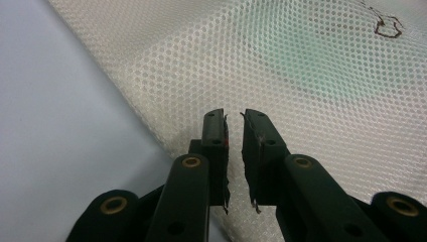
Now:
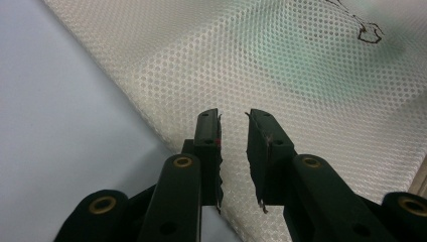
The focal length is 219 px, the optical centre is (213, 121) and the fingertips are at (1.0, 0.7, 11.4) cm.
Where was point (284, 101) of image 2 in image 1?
[291, 100]
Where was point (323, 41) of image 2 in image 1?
[336, 36]
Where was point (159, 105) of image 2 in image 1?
[154, 101]
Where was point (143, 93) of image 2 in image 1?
[137, 88]
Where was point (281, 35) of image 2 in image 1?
[289, 29]
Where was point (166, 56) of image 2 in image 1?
[163, 49]
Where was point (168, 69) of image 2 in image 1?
[165, 62]
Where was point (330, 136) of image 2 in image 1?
[341, 139]
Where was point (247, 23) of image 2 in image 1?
[252, 15]
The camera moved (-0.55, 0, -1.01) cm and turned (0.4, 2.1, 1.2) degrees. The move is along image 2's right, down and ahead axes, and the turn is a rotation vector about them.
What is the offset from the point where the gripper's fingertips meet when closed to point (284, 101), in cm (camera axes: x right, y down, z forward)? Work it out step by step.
Match in image 1: (291, 100)
Lens distortion: small
Corrected for the turn = (291, 100) rotated by (-0.4, -2.1, -1.2) degrees = (282, 100)
Disparity in x = 282 - 284 = -2 px, too small to triangulate
Depth ≈ 15.6 cm
Right of the camera = (x - centre x) * depth / focal length = (284 - 213) * 15.6 / 219 = 5.1 cm
Down from the camera = (y - centre y) * depth / focal length = (101 - 121) * 15.6 / 219 = -1.4 cm
From the fingertips = (right, down, depth) - fingertips = (5.1, -1.4, 15.6) - (1.0, 0.7, 11.4) = (4.1, -2.1, 4.2) cm
If I closed now, would that point be between the fingertips? no
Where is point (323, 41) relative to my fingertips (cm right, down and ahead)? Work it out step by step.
Match in image 1: (336, 36)
Lens distortion: small
Corrected for the turn = (336, 36) rotated by (-0.4, -2.1, -1.2) degrees = (324, 37)
Disparity in y = 37 - 41 = -4 px, too small to triangulate
Depth ≈ 17.7 cm
Right of the camera = (x - centre x) * depth / focal length = (323 - 213) * 17.7 / 219 = 8.9 cm
Down from the camera = (y - centre y) * depth / focal length = (41 - 121) * 17.7 / 219 = -6.5 cm
From the fingertips = (right, down, depth) - fingertips = (8.9, -6.5, 17.7) - (1.0, 0.7, 11.4) = (7.9, -7.2, 6.3) cm
If I closed now, would that point be between the fingertips? no
